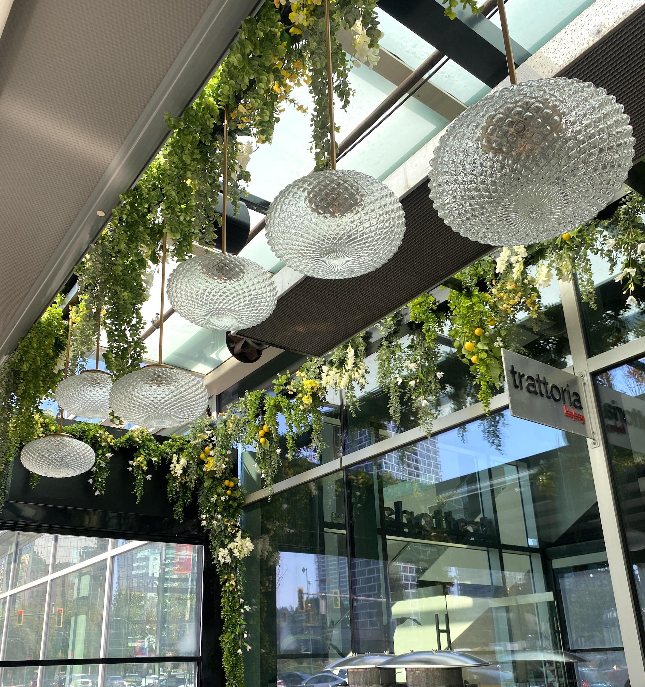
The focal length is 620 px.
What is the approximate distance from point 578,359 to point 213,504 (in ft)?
14.8

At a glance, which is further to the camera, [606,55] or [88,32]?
[606,55]

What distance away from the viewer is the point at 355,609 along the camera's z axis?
199 inches

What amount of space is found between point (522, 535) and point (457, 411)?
95 centimetres

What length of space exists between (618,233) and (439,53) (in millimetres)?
1481

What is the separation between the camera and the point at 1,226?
2912 millimetres

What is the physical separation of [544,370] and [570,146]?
2.30 m

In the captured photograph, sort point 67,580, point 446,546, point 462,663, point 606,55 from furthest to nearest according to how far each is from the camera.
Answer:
1. point 67,580
2. point 446,546
3. point 462,663
4. point 606,55

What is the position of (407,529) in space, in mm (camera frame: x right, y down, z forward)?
(653, 1423, 4746)

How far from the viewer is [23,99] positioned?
222cm

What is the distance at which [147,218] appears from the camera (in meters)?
3.00

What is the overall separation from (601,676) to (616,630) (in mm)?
259

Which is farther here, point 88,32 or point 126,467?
point 126,467

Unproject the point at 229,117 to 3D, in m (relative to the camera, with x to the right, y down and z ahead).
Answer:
(-0.37, -0.89, 2.46)

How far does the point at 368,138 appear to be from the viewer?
3814mm

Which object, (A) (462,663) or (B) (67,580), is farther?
(B) (67,580)

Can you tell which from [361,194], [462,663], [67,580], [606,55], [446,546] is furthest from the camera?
[67,580]

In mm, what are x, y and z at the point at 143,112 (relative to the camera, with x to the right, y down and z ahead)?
(-664, -858, 2301)

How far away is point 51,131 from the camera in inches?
93.1

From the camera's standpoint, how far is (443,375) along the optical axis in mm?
4637

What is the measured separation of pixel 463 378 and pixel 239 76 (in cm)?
299

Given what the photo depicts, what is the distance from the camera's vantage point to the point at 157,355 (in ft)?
22.1

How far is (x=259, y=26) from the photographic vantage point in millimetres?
1982
